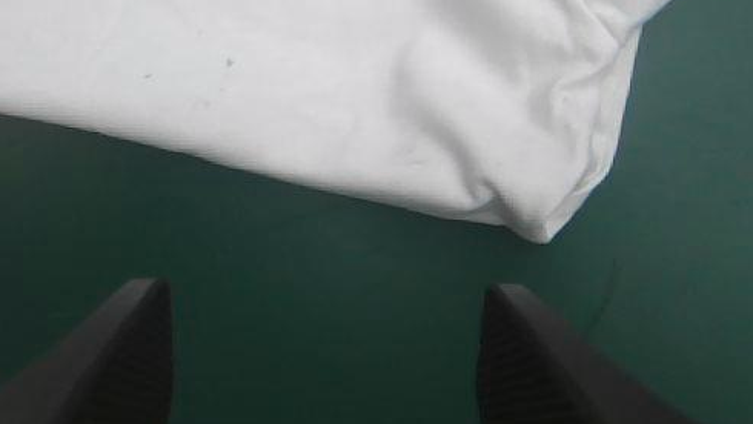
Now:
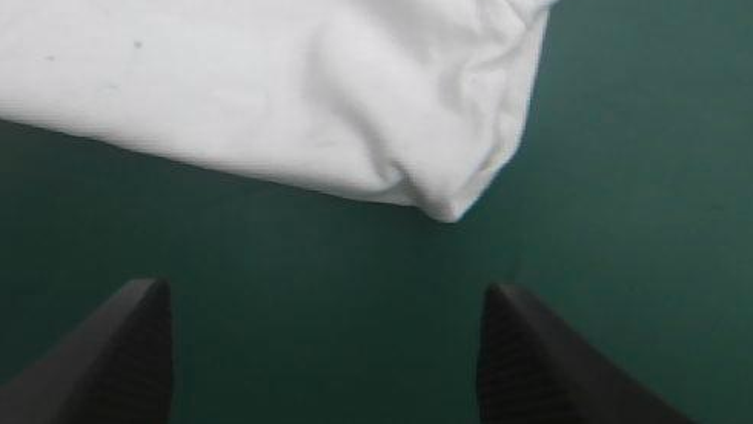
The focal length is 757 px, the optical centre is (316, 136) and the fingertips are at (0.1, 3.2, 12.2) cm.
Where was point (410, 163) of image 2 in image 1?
[500, 182]
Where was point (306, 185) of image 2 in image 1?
[394, 202]
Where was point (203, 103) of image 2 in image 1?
[293, 120]
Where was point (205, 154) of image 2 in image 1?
[294, 170]
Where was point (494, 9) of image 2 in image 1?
[585, 27]
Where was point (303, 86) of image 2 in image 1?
[391, 104]
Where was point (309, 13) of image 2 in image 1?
[397, 31]
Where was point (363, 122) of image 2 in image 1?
[453, 140]
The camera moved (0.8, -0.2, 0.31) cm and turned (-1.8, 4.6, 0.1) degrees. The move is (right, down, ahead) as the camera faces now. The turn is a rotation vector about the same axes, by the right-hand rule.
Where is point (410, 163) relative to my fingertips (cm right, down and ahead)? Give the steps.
Same point in image 1: (500, 182)
Lens distortion: small
Corrected for the turn = (500, 182) rotated by (1.8, -4.6, -0.1) degrees = (437, 157)
Parallax in x = 437 − 410 = 27 px
Pixels from centre = 437 − 316 = 121 px
Depth = (focal length × move right − pixels from centre × move ahead) ÷ parallax = (757 × 0.8 − 121 × 0.31) ÷ 27 = (605.6 − 37.51) ÷ 27 = 568.09 ÷ 27 = 21.0 cm
Right of the camera = (x − centre x) × depth ÷ focal length = (410 − 316) × 21.0 ÷ 757 = 2.6 cm
Down from the camera = (y − centre y) × depth ÷ focal length = (163 − 136) × 21.0 ÷ 757 = 0.7 cm
From the fingertips = (right, down, depth) − fingertips = (2.6, 0.7, 21.0) − (0.1, 3.2, 12.2) = (2.5, -2.5, 8.8) cm
Is that point where the fingertips would close? no
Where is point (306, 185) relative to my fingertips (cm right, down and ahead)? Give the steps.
Same point in image 1: (394, 202)
Lens distortion: small
Corrected for the turn = (394, 202) rotated by (1.8, -4.6, -0.1) degrees = (333, 178)
Parallax in x = 333 − 306 = 27 px
Pixels from centre = 333 − 316 = 17 px
Depth = (focal length × move right − pixels from centre × move ahead) ÷ parallax = (757 × 0.8 − 17 × 0.31) ÷ 27 = (605.6 − 5.27) ÷ 27 = 600.33 ÷ 27 = 22.2 cm
Right of the camera = (x − centre x) × depth ÷ focal length = (306 − 316) × 22.2 ÷ 757 = -0.3 cm
Down from the camera = (y − centre y) × depth ÷ focal length = (185 − 136) × 22.2 ÷ 757 = 1.4 cm
From the fingertips = (right, down, depth) − fingertips = (-0.3, 1.4, 22.2) − (0.1, 3.2, 12.2) = (-0.4, -1.8, 10.0) cm
Is that point where the fingertips would close? no
